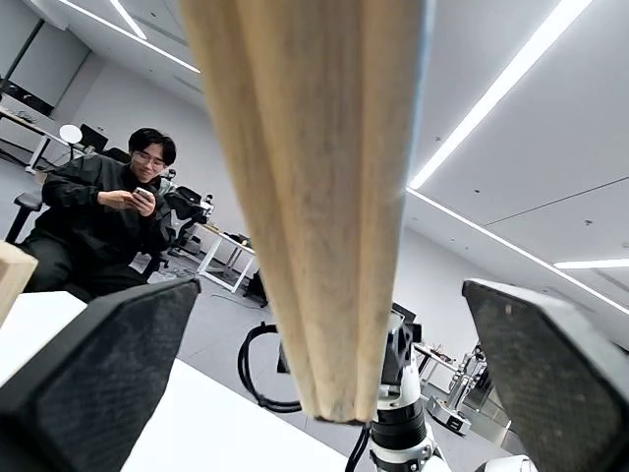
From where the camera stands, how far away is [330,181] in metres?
0.059

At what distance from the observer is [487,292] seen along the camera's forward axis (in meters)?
0.076

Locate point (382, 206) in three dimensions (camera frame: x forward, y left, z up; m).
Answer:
(0.063, -0.012, 0.011)

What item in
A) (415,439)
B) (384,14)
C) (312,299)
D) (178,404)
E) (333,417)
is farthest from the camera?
(178,404)

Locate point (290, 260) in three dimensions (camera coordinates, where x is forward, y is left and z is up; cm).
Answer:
(7.6, 0.9, 0.0)

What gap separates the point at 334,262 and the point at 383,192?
0.022 m

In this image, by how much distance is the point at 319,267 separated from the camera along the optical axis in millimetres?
76

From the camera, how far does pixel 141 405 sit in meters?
0.066

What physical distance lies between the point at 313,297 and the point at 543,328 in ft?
0.173

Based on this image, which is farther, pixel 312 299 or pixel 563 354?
pixel 312 299

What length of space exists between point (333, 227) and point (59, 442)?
0.061 metres

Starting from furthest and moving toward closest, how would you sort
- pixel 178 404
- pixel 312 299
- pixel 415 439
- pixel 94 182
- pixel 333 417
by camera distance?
1. pixel 94 182
2. pixel 178 404
3. pixel 415 439
4. pixel 333 417
5. pixel 312 299

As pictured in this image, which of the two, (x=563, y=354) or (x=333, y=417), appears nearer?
(x=563, y=354)

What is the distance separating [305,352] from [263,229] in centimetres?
5.7

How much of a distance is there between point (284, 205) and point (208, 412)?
22.57 inches

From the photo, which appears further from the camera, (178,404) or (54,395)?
(178,404)

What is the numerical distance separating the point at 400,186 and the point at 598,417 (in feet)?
0.162

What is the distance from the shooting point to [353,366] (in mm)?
110

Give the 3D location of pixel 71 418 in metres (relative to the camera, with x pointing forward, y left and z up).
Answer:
(0.049, 0.042, -0.026)

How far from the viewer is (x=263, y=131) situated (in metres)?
0.054

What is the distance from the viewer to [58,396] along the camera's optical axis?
4.7 cm

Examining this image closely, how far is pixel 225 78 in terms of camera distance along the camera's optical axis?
0.048 meters

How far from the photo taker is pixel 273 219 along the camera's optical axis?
0.068 m
